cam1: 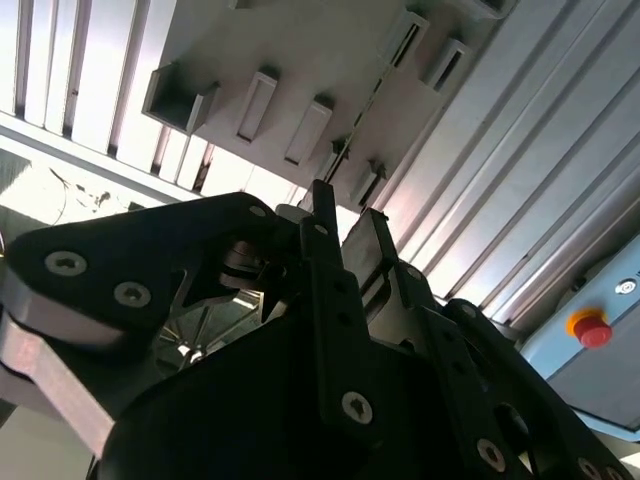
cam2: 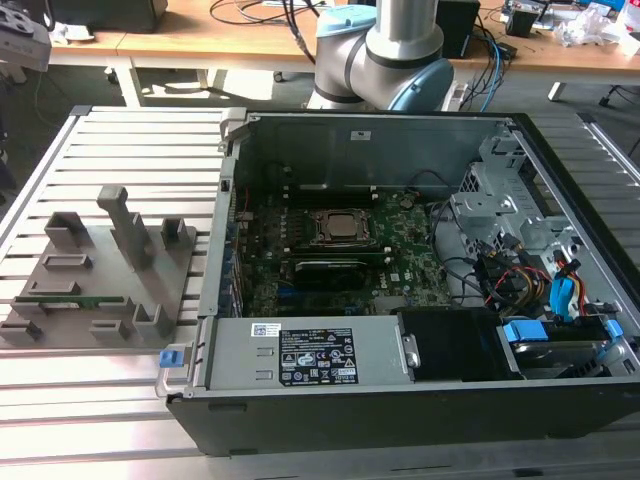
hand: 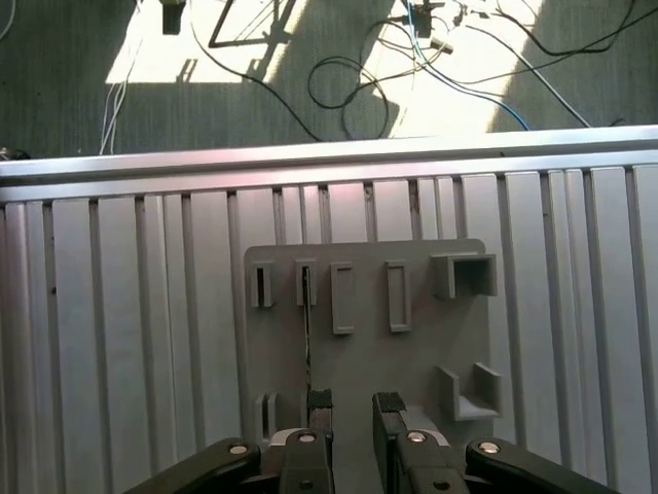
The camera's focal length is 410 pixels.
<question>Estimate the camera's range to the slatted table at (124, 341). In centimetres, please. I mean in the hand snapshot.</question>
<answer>35 cm</answer>
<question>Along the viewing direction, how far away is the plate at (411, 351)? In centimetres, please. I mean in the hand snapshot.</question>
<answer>35 cm</answer>
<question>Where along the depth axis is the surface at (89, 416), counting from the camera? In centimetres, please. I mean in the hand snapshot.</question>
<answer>34 cm</answer>
